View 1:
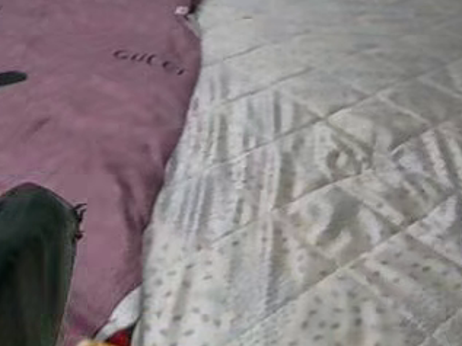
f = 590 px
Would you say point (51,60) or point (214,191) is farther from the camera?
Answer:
Point (51,60).
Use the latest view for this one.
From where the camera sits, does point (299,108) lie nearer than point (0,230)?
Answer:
No.
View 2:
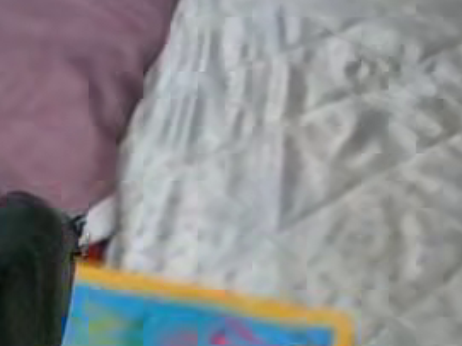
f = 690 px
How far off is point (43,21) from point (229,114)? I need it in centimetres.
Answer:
About 20cm.
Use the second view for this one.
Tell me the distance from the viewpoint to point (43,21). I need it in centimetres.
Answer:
About 64cm.
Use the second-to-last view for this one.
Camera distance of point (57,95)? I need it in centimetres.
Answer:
About 71cm.
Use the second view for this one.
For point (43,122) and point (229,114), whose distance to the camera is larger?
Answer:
Point (229,114).
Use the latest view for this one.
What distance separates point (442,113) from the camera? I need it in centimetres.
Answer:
About 59cm.
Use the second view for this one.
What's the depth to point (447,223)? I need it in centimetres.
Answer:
About 47cm.
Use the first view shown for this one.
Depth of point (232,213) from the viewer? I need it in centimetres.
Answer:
About 60cm.
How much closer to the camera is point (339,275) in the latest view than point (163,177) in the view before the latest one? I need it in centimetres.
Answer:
20cm.
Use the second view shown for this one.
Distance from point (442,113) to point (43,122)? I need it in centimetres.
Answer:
About 33cm.
